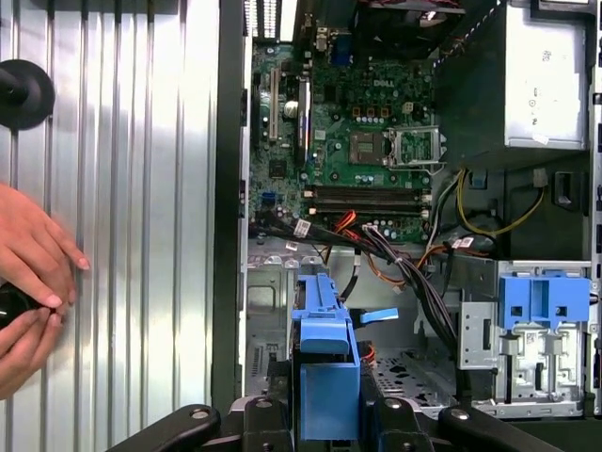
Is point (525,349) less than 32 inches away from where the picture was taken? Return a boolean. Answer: True
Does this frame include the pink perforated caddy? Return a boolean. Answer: False
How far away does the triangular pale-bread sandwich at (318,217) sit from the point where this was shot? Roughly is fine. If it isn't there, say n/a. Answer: n/a
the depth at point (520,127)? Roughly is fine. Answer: It's 14 inches away.
